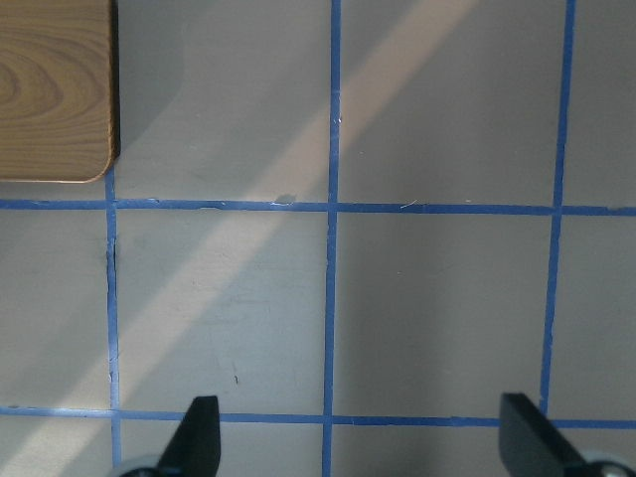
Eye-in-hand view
[request] Next, the distance between the surface at x=286, y=180 and the surface at x=312, y=433. Report lengths in cm. Answer in JSON.
[reply] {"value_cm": 28.6}
[request] Let me know whether the surface at x=414, y=350 is farther from the camera than 22 cm. Answer in JSON.
[reply] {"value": true}
[request] For this image, is the surface at x=60, y=146 less than 30 cm away from the camera? Answer in JSON.
[reply] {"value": false}
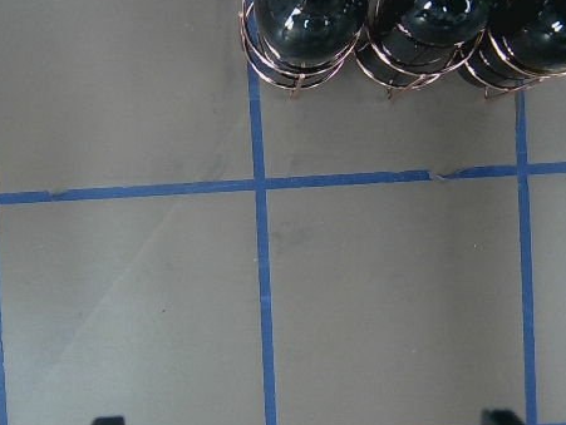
[request] Next, the distance between the surface at x=319, y=281 and the surface at x=23, y=103. Report lengths in cm. Answer in JSON.
[reply] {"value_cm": 31.2}
[request] Let me know whether the surface at x=358, y=267 is farther from the camera than 20 cm. Answer in JSON.
[reply] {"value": true}
[request] For this image, is the surface at x=162, y=295 less than 100 cm away from the camera? Answer in JSON.
[reply] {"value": true}
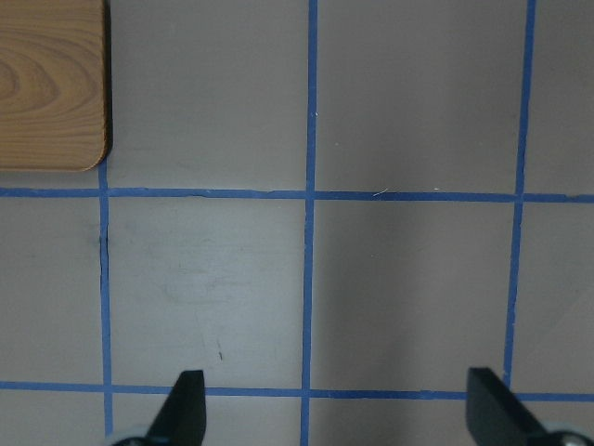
[request] Next, the distance between the surface at x=224, y=137 and the surface at x=14, y=328. Report lengths in cm. Answer in JSON.
[reply] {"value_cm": 34.5}
[request] Let me know whether the surface at x=507, y=196 is farther from the camera than 70 cm. Answer in JSON.
[reply] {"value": false}
[request] For this image, is the surface at x=224, y=137 less than 90 cm away from the camera? Answer in JSON.
[reply] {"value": true}
